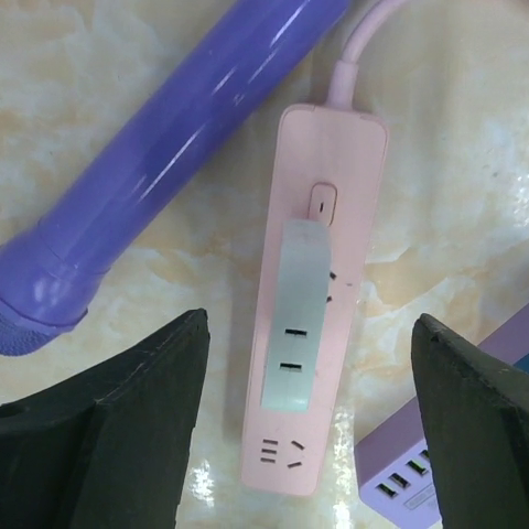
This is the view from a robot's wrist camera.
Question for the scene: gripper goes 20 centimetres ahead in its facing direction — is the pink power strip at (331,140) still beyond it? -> no
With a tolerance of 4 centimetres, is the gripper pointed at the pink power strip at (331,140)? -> yes
